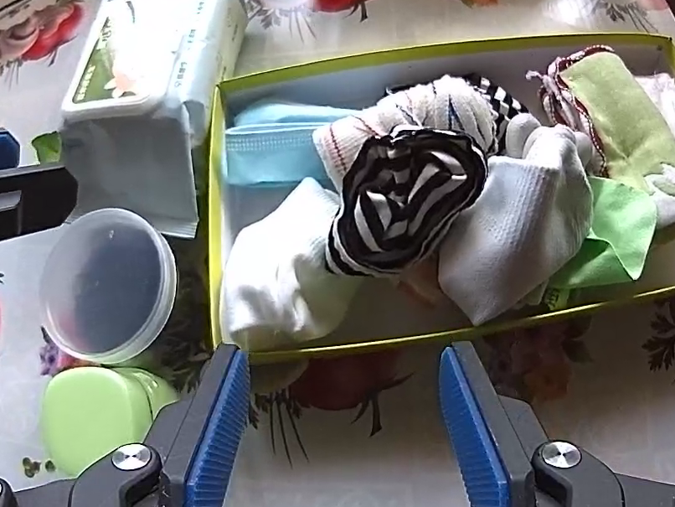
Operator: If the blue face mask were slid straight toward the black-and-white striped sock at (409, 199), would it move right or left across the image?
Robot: right
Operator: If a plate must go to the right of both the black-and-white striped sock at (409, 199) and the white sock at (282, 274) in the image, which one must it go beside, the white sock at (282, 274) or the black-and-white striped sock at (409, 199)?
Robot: the black-and-white striped sock
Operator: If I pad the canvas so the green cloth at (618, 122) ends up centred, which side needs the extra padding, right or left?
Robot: right
